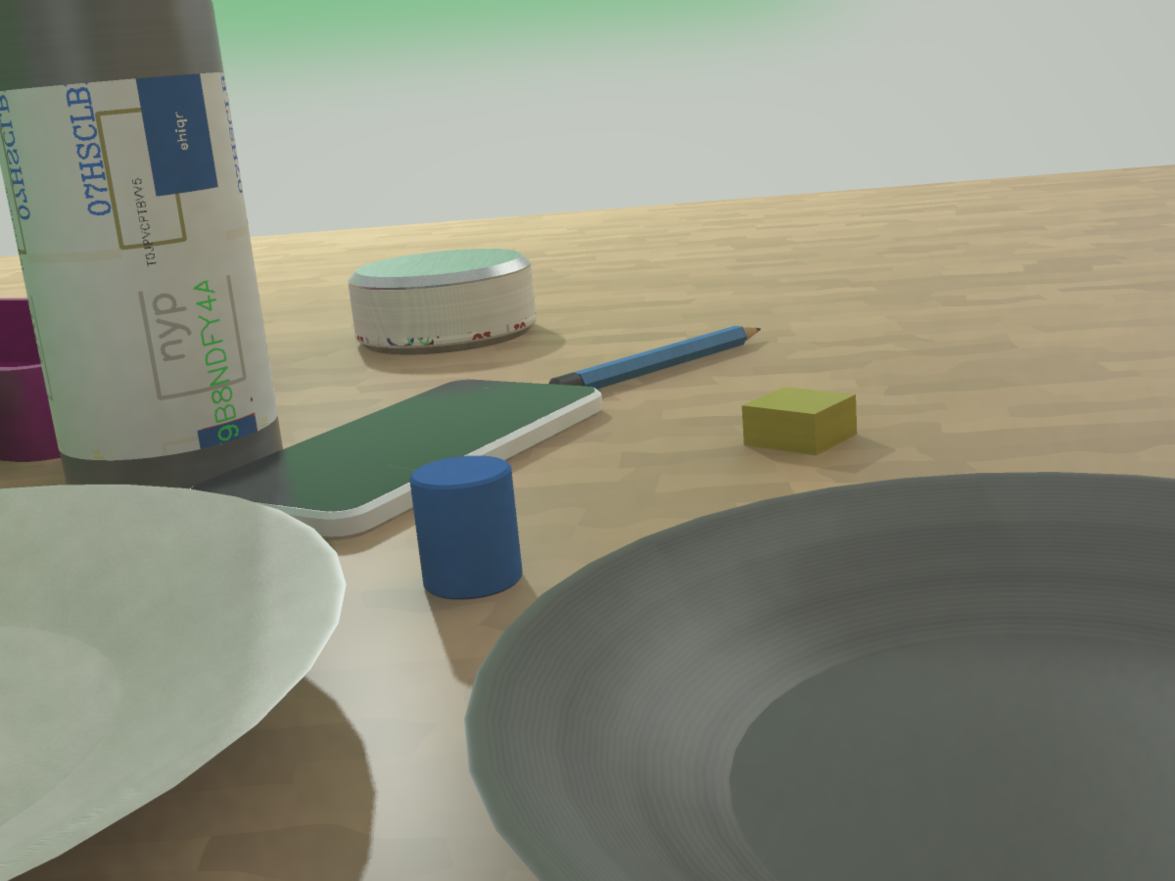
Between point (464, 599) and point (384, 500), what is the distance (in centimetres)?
6.5

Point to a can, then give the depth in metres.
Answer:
(443,301), 0.579 metres

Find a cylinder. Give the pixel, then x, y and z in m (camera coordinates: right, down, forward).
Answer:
(466, 527), at (-0.028, 0.020, 0.308)

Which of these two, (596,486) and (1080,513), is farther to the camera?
(596,486)

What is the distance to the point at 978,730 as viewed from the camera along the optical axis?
0.23 metres

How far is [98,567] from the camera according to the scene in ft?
1.06

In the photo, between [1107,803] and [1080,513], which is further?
[1080,513]

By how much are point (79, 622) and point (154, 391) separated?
0.11m

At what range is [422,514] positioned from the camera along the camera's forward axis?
0.31 metres

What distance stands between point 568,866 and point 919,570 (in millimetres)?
134

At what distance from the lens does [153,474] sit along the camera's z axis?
406 mm

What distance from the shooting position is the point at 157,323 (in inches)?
15.56

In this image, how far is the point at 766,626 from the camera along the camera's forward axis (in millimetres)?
261

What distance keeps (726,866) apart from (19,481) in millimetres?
336

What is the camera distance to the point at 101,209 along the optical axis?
0.38 m

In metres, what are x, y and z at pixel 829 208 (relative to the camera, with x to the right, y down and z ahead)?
(0.175, -0.167, 0.960)

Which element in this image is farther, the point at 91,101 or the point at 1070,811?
the point at 91,101

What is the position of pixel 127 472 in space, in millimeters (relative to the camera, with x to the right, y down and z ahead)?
(-140, 10, 406)

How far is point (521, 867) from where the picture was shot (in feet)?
0.68
